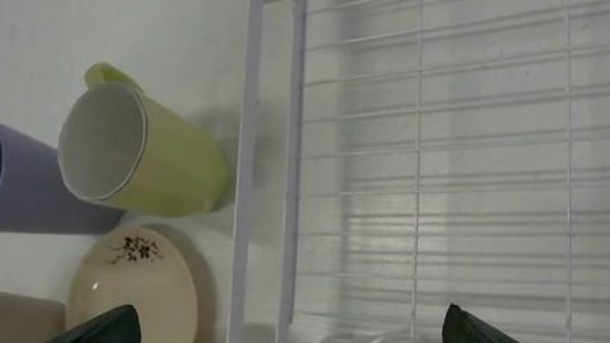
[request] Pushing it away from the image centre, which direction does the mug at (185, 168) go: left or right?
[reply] left
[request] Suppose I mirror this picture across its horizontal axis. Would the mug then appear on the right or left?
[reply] left
